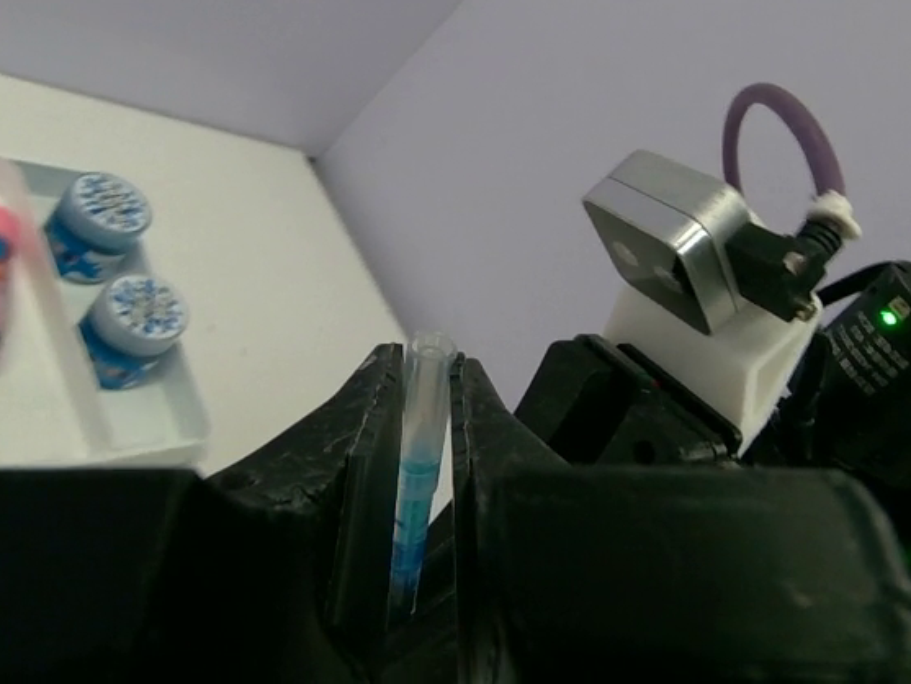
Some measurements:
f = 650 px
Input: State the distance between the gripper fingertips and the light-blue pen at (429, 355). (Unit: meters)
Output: Roughly 0.015 m
